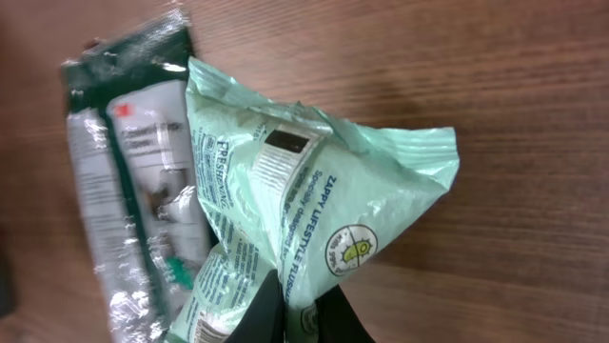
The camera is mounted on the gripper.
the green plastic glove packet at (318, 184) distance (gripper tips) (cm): 4
